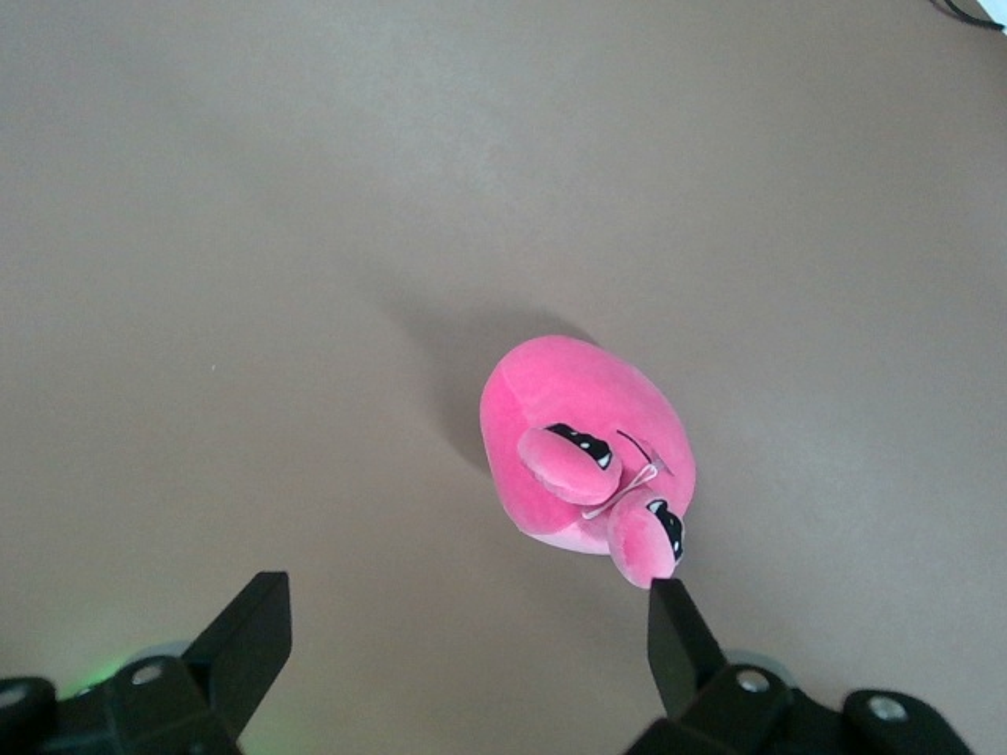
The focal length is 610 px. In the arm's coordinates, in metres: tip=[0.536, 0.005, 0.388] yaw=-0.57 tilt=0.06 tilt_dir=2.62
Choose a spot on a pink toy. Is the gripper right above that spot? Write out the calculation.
Pink toy: at (592, 467)
Where the gripper would land: (515, 443)
Error right in the image: about 0.046 m
Error up in the image: about -0.001 m
Image right, in the arm's axes = (cos(yaw), sin(yaw)) = (cos(-0.57), sin(-0.57)) = (0.842, -0.540)
Image up, in the arm's axes = (-sin(yaw), cos(yaw)) = (0.540, 0.842)
Move = error right * image right + error up * image up = 0.046 * (0.842, -0.540) + (-0.001) * (0.540, 0.842) = (0.038, -0.026) m
Target = tip + move = (0.536, 0.005) + (0.038, -0.026) = (0.574, -0.021) m
Distance to move = sqrt(0.038^2 + (-0.026)^2) = 0.046 m
Lined up (within 0.02 m)? 0.046 >= 0.02, so no
